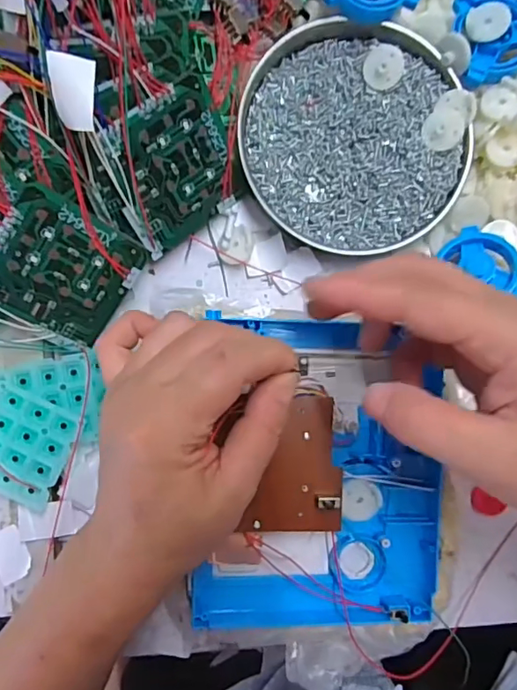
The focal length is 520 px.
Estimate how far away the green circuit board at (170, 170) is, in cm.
28.8
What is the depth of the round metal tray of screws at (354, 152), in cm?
31.3
